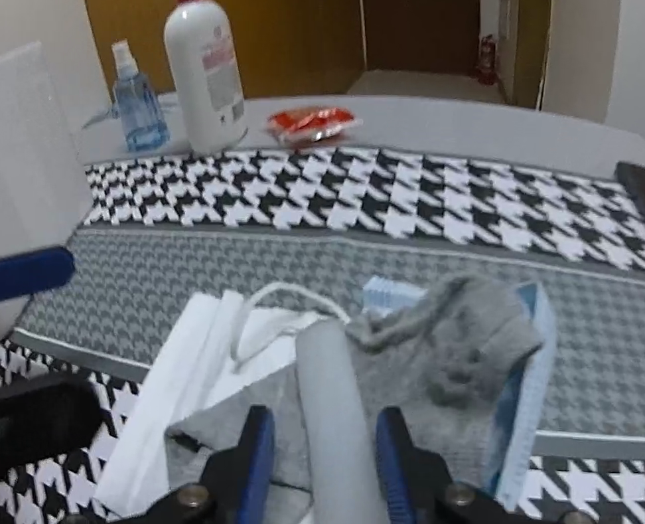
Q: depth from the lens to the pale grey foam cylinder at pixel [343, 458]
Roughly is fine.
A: 11 cm
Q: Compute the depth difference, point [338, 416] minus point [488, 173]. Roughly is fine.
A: -17 cm
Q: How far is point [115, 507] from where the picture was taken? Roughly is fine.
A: 12 cm
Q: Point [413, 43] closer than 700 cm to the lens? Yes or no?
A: yes
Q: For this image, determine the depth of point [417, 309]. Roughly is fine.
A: 14 cm
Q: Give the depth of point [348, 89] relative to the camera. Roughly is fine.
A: 302 cm
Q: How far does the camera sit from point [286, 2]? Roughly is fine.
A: 175 cm
